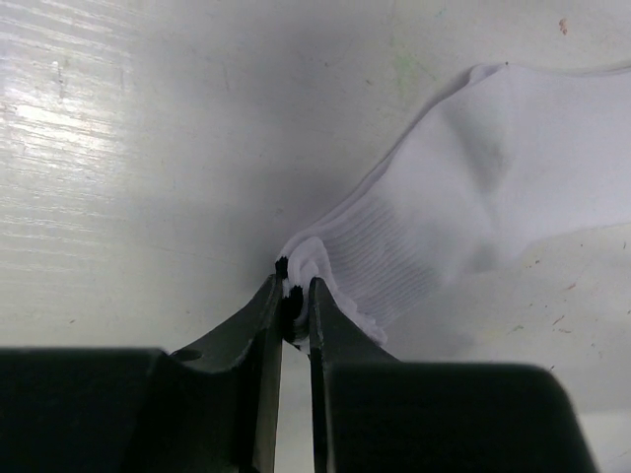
Q: lateral offset of the white ribbed fabric sock at [518, 162] from the end effector's fingertips. 9.4 cm right.
Tool tip moves 10 cm along its heading. Still short of the white ribbed fabric sock at [518, 162] afterwards? No.
